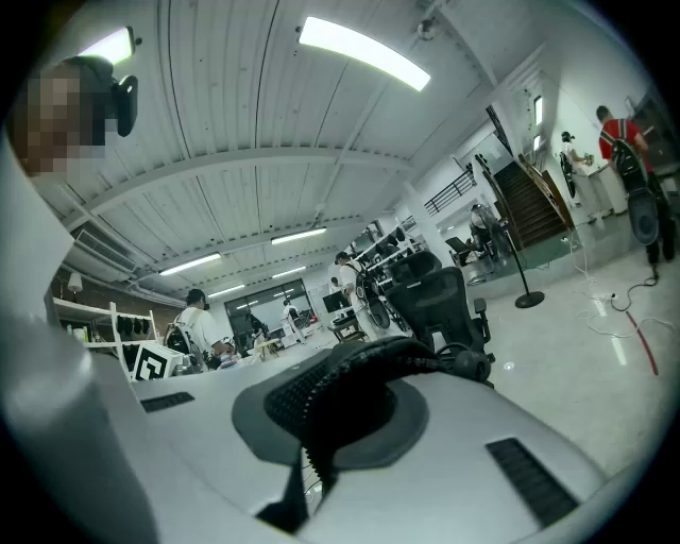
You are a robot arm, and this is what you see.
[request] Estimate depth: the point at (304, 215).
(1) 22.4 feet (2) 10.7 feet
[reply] (2) 10.7 feet
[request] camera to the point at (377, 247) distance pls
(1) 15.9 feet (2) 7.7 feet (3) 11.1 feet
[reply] (3) 11.1 feet
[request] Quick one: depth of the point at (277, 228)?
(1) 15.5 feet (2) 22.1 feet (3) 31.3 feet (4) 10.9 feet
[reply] (4) 10.9 feet
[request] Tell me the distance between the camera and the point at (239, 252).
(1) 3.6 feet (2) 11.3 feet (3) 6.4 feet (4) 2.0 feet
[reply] (2) 11.3 feet
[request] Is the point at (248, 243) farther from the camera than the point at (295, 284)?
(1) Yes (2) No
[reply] (2) No
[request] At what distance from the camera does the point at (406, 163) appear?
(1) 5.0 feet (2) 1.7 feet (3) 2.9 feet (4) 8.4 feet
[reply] (4) 8.4 feet
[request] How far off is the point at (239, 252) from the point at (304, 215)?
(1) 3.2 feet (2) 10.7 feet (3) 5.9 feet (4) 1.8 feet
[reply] (3) 5.9 feet
